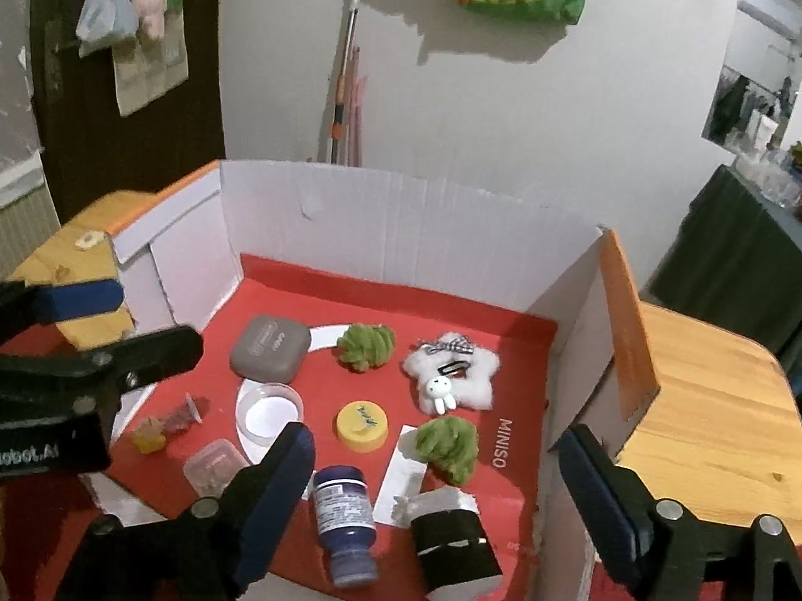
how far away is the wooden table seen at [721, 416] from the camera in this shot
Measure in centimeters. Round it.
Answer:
Around 26 centimeters.
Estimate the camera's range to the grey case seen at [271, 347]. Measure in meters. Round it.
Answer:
Roughly 0.24 meters.
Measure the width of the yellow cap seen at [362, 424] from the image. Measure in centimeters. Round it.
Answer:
About 3 centimeters, judging by the image.
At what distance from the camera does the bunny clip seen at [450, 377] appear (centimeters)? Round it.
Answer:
It's about 25 centimeters away.
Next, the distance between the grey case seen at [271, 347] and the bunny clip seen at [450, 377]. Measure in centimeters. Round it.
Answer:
About 12 centimeters.
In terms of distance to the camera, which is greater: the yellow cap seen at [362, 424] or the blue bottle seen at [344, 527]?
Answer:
The yellow cap is farther.
